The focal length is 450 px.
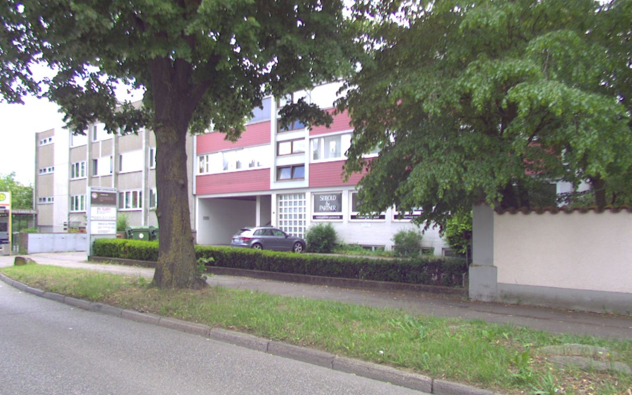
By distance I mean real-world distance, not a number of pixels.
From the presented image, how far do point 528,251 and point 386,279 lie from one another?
123 inches

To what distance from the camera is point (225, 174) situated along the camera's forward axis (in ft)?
103

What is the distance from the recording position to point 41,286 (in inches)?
417

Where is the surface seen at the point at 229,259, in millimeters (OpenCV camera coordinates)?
(-2662, 1838, 13590)

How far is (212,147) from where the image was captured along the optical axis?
106ft

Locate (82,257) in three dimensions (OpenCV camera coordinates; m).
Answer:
(-12.00, 3.00, 22.19)

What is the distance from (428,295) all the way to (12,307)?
8478 mm

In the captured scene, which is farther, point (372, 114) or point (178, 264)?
point (372, 114)

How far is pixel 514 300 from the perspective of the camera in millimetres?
8633

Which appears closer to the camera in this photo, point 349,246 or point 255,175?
point 349,246

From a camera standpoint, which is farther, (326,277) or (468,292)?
(326,277)

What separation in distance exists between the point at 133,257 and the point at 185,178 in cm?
953

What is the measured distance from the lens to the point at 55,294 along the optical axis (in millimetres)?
9575

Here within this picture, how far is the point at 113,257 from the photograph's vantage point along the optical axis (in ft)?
58.5

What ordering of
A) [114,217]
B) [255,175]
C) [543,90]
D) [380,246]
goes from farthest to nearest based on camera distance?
[255,175] → [380,246] → [114,217] → [543,90]

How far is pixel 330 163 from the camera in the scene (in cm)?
2604

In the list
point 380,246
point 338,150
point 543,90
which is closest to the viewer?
point 543,90

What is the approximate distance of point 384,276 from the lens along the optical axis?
1056cm

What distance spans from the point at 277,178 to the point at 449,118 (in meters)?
20.4

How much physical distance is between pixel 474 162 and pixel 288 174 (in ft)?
72.9

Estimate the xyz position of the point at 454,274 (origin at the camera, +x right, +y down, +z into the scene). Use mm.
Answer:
(2907, 1587, 9723)

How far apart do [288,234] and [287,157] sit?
4.68 meters

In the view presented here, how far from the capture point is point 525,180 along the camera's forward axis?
9.48 m
